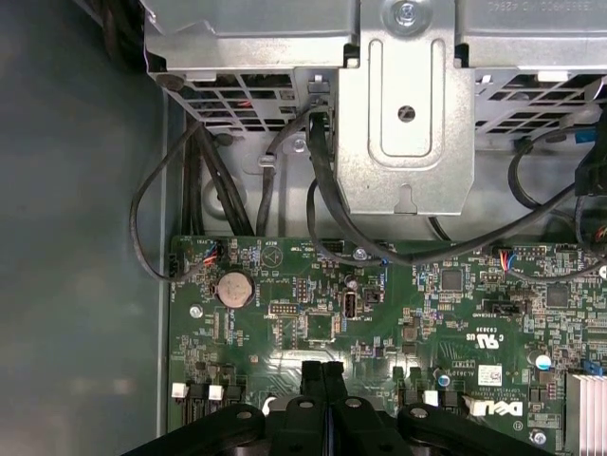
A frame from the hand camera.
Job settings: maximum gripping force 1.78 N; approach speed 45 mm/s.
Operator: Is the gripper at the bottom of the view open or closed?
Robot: The gripper appears closed, as its two black fingers are together.
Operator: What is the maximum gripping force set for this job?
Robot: The maximum gripping force is set to 1.78 N.
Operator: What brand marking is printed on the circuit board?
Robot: The circuit board bears the marking "DELL" in white.
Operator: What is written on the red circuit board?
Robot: The circuit board is green, not red.
Operator: Camera distance of the spot at (407, 123) in cm?
Robot: 13.3 cm
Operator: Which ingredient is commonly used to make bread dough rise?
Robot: Yeast.
